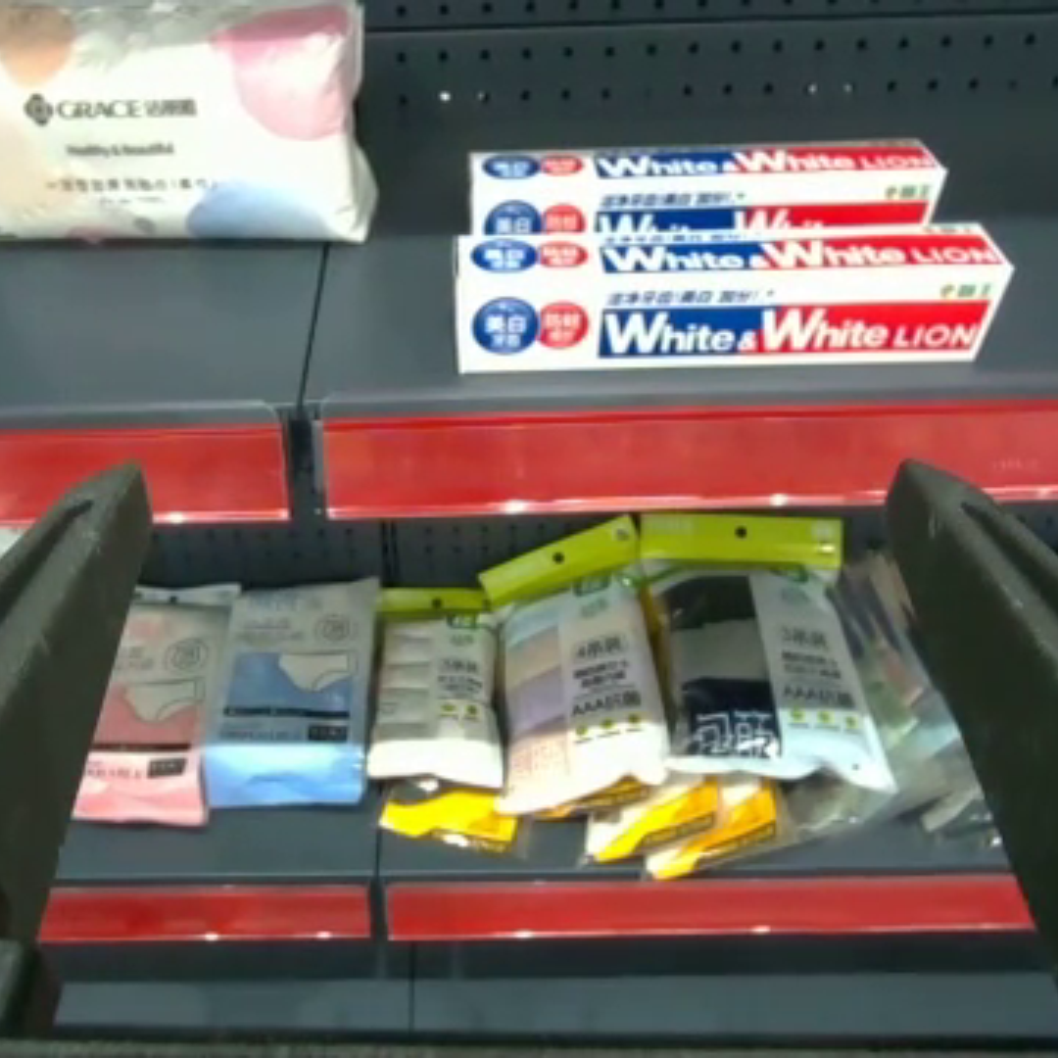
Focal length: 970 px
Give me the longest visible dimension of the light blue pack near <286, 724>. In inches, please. ~7.0 in
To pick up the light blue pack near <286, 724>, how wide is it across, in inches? ~4.1 in
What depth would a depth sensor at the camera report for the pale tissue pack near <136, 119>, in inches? ~16.6 in
